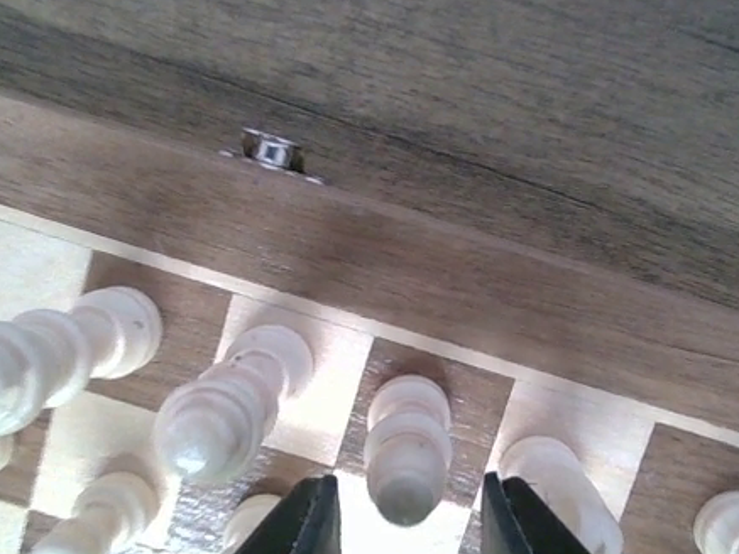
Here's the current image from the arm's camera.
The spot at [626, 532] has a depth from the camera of 14 centimeters.
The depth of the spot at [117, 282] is 14 centimeters.
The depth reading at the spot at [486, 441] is 14 centimeters.
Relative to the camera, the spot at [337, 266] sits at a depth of 14 centimeters.
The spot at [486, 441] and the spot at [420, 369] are 2 centimeters apart.
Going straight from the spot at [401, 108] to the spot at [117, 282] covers 7 centimeters.
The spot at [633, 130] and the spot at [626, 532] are 9 centimeters apart.
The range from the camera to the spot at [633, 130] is 15 centimeters.
